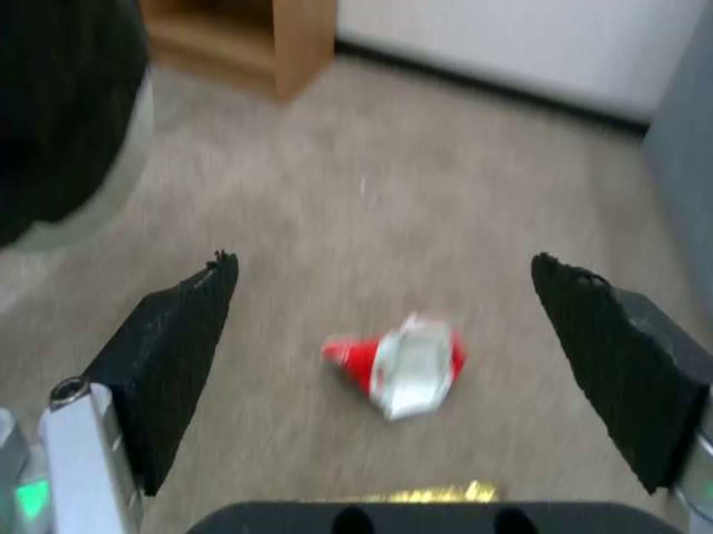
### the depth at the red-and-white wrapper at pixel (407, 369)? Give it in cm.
38 cm

